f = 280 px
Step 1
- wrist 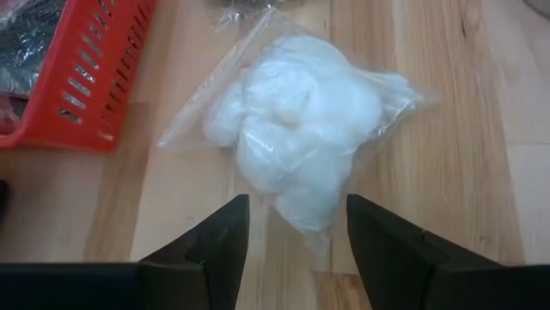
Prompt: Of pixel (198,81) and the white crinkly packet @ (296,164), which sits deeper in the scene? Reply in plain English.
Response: Pixel (198,81) is the more distant one.

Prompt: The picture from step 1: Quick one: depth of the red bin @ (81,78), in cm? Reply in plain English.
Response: 12.4 cm.

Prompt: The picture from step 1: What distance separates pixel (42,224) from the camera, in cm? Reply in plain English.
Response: Looks like 15.1 cm.

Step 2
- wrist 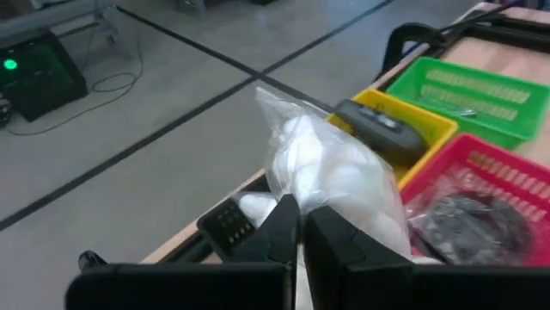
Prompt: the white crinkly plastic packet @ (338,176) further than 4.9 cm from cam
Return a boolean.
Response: True

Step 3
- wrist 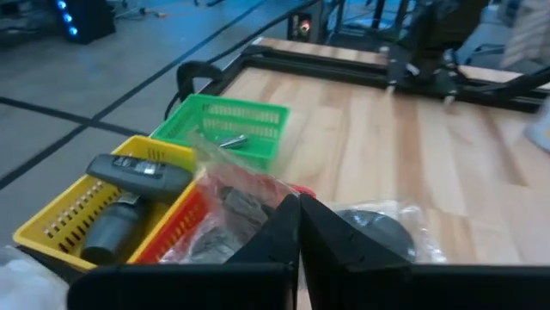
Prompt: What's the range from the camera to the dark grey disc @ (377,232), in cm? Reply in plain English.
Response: About 29.7 cm from the camera.

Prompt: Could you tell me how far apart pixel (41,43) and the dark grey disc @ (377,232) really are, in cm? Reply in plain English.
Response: My estimate is 411.6 cm.

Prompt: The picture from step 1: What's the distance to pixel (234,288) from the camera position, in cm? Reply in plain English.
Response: Estimated at 8.1 cm.

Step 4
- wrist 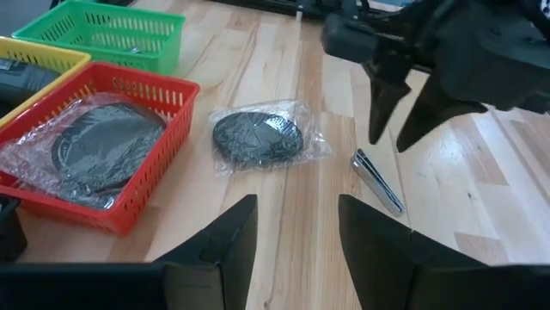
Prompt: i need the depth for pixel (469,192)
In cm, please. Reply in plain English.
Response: Roughly 29.9 cm from the viewpoint.

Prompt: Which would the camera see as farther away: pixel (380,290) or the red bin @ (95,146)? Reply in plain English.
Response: It would be the red bin @ (95,146).

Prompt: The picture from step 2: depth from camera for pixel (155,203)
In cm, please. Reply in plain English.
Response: Roughly 148.7 cm from the viewpoint.

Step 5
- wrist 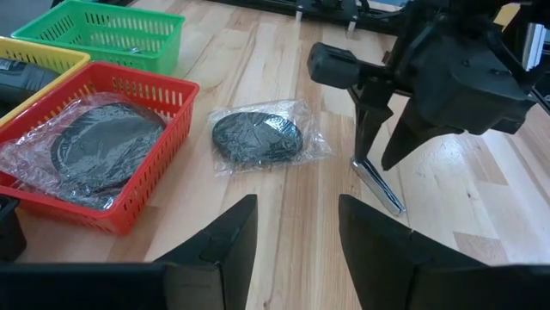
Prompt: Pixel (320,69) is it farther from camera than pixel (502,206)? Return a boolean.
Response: False

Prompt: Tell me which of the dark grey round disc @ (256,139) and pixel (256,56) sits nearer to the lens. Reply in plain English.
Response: That's the dark grey round disc @ (256,139).

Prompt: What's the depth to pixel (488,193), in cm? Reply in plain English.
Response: Pixel (488,193) sits about 30.1 cm away.

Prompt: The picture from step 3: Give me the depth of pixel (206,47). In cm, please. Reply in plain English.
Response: The depth is 296.0 cm.

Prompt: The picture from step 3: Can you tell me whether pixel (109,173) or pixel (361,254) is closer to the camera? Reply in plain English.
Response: Pixel (361,254) is closer to the camera.

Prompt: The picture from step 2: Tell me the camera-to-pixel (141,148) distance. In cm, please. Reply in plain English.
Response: Close to 182.6 cm.

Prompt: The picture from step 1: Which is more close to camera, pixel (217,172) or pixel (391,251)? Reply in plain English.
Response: That's pixel (391,251).

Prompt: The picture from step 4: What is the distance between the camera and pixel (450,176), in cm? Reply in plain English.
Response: Roughly 31.1 cm.

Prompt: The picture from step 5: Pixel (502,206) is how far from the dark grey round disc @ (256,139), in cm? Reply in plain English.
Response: Best guess: 27.0 cm.

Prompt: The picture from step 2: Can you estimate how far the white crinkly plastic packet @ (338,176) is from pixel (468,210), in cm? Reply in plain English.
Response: About 20.7 cm.

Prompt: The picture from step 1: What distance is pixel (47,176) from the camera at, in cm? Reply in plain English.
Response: It's 16.0 cm away.

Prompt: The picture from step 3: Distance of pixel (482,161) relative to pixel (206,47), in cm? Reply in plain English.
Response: Roughly 300.7 cm in a straight line.

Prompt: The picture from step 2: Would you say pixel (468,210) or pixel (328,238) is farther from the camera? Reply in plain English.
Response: The farther one is pixel (468,210).

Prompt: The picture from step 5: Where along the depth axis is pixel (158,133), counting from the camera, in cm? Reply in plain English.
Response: Close to 25.9 cm.

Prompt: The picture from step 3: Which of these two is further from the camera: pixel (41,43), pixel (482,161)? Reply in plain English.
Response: I think pixel (41,43).

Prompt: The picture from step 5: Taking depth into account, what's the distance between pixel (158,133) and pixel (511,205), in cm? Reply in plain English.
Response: I get 37.0 cm.

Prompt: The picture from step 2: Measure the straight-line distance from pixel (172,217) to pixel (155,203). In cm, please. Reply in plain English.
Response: Estimated: 15.3 cm.

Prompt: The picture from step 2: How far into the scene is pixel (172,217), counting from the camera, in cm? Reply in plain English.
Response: I'd say 141.4 cm.

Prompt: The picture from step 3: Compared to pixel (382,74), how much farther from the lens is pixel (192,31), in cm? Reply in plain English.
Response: Pixel (192,31) is 280.9 cm farther back.

